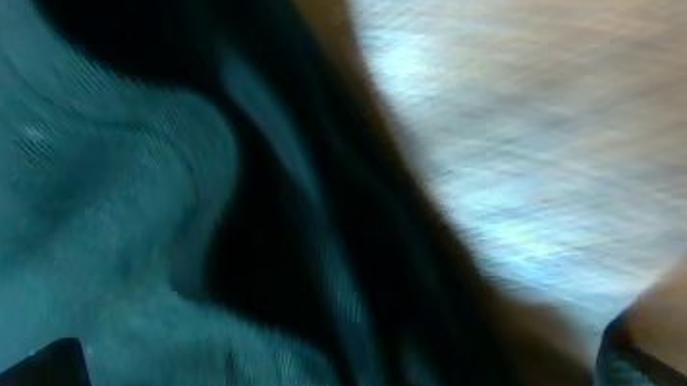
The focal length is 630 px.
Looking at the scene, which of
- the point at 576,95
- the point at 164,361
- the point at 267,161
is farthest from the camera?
the point at 164,361

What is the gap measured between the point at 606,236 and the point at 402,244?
0.100 ft

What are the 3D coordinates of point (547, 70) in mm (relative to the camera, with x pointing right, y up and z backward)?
(27, 16, -80)

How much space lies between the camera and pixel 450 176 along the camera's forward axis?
0.308 feet

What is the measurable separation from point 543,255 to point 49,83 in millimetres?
88

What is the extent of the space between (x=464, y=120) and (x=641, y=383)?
42mm

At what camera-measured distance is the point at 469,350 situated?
4.09 inches

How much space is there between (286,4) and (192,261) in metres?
0.048

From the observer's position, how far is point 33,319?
0.472 ft

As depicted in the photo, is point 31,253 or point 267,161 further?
point 31,253

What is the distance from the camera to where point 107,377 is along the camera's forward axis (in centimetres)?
13.7

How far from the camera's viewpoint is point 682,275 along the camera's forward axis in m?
0.085

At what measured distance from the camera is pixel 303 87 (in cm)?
9.6

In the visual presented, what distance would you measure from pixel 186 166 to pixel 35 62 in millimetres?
33

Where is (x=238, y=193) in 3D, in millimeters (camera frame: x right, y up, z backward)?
(-17, 0, -105)

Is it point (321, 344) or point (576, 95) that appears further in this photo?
point (321, 344)

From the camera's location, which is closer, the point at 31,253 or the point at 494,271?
the point at 494,271

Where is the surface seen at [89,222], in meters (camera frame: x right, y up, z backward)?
(-0.049, -0.006, -0.124)

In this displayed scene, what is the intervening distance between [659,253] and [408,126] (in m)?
0.039

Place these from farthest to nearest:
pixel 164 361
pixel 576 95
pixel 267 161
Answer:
pixel 164 361 → pixel 267 161 → pixel 576 95

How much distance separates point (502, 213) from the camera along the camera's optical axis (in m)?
0.093

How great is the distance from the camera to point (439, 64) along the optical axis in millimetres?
86

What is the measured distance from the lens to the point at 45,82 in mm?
111
